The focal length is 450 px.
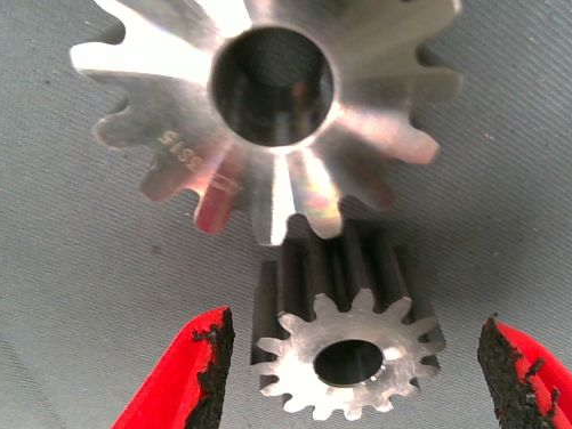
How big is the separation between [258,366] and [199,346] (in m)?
0.02

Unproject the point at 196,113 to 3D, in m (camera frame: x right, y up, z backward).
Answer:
(-0.012, 0.014, -0.062)

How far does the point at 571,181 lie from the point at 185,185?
0.09 meters

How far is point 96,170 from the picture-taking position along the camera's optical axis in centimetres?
9.9

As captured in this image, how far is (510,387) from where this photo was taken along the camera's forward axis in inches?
3.06

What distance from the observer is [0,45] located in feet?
0.28

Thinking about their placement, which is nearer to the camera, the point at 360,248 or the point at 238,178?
the point at 238,178

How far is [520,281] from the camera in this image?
0.392 feet

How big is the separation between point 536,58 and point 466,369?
98 mm

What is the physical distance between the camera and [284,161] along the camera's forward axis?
6.6 centimetres

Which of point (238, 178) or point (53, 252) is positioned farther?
point (53, 252)

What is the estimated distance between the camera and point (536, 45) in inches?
3.36

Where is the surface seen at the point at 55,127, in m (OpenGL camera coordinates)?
(-0.047, 0.018, -0.094)

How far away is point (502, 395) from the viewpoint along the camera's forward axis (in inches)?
3.21

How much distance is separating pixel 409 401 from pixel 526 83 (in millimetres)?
108

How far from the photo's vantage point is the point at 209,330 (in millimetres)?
85

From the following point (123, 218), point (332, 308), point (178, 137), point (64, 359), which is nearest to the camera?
point (178, 137)
